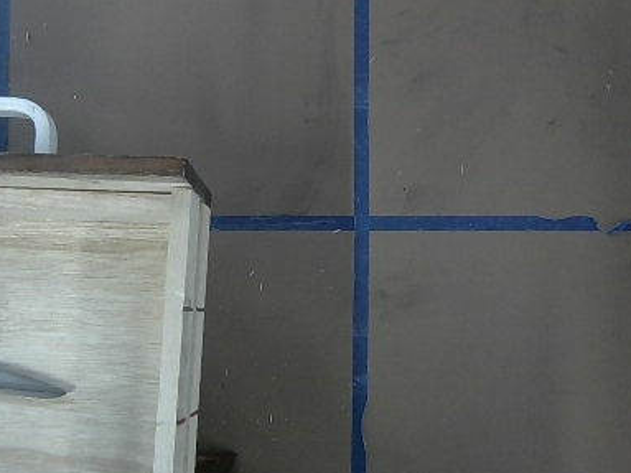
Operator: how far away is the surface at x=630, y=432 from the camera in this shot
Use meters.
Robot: About 0.506 m
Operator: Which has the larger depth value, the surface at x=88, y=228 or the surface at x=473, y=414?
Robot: The surface at x=473, y=414
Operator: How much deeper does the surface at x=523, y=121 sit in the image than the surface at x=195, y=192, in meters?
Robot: About 0.145 m
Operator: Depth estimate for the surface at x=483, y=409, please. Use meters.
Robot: About 0.507 m
